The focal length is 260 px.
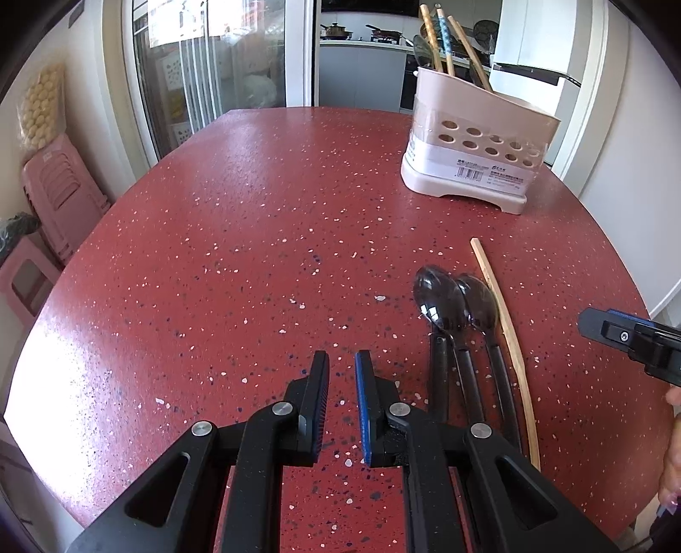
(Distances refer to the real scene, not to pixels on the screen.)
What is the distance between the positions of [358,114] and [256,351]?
514 millimetres

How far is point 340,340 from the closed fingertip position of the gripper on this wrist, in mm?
23

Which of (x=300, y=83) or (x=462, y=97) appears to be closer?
(x=462, y=97)

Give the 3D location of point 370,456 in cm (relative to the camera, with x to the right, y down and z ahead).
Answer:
(0.8, 4.9, 6.7)

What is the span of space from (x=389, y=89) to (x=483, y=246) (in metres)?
1.908

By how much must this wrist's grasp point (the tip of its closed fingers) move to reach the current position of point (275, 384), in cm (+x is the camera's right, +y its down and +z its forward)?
(-3.7, 1.6, 0.4)

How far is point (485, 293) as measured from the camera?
0.563 feet

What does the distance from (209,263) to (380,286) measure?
0.133 metres

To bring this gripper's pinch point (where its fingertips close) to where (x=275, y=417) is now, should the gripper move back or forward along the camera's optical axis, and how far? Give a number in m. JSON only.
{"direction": "back", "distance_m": 0.057}

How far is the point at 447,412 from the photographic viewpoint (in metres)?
0.125

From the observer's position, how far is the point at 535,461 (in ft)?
0.326

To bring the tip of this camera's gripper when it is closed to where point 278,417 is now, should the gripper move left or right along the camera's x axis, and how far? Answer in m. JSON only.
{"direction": "left", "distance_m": 0.020}

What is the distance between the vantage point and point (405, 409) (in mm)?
80

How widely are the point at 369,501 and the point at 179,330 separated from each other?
0.503 ft

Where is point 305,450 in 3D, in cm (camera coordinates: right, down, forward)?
(-1.1, 4.6, 6.6)

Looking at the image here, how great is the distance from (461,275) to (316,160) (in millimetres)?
224

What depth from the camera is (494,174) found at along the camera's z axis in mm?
222

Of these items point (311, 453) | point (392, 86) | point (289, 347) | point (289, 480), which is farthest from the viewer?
point (392, 86)

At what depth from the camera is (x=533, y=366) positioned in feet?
0.467

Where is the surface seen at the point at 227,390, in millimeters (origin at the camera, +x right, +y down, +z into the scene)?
(-65, 56, 130)

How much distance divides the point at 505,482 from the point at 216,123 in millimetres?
659

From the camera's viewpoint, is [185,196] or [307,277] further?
[185,196]

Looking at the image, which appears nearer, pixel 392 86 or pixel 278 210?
pixel 278 210

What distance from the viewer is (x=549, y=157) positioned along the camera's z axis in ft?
1.595

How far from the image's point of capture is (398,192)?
256mm

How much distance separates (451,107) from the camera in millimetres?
177

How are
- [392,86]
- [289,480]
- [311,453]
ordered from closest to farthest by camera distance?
[311,453], [289,480], [392,86]
